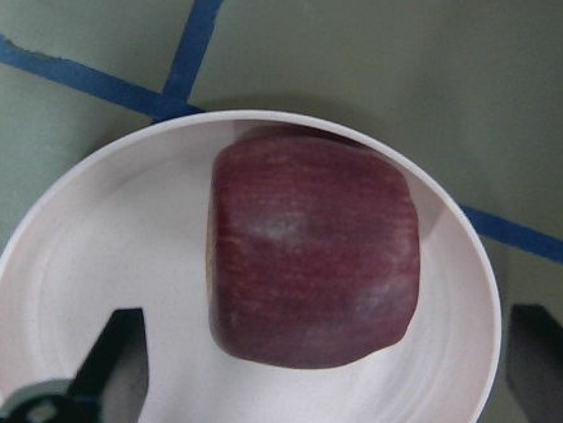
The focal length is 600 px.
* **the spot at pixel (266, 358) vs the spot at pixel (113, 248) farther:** The spot at pixel (113, 248)
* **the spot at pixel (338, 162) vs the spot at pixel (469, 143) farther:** The spot at pixel (469, 143)
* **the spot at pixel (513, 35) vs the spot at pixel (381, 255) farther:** The spot at pixel (513, 35)
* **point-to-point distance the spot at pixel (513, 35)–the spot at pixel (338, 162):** 10 cm
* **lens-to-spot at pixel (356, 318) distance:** 18 cm
